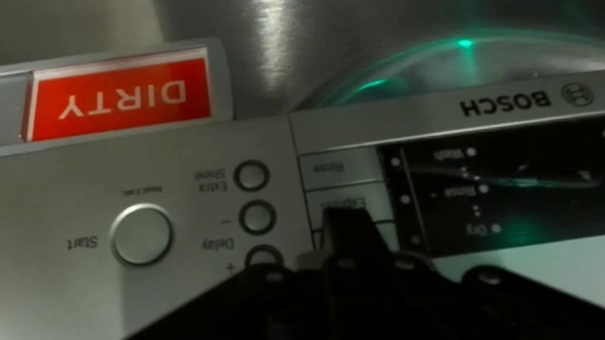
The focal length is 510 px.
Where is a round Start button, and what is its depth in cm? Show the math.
Pixel: (143, 236)
Edge pixels: (110, 235), (173, 235)
Apparent size = 173 - 110 = 63 px
Actual size ≈ 2.3 cm
Distance = focal length · actual size / apparent size = 510 · 2.3 / 63 = 18.6 cm
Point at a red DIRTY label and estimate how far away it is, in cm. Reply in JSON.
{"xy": [122, 95], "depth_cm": 22.1}
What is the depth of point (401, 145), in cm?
19.0
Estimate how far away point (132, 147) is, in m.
0.198
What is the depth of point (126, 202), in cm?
18.7
